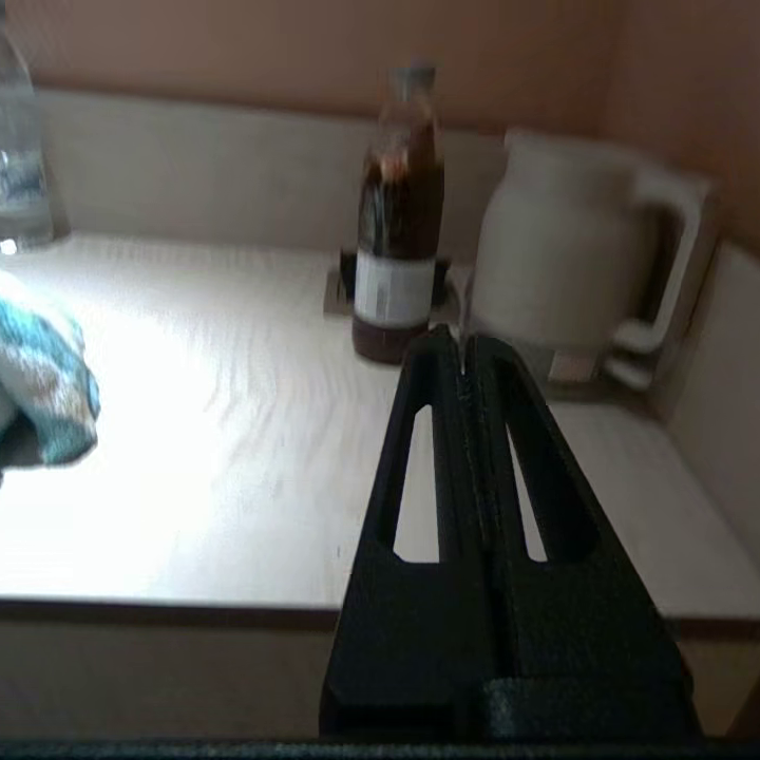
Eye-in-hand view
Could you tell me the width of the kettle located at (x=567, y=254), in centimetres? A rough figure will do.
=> 17 cm, roughly.
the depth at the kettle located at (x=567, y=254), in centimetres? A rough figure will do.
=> It's roughly 48 cm from the lens.
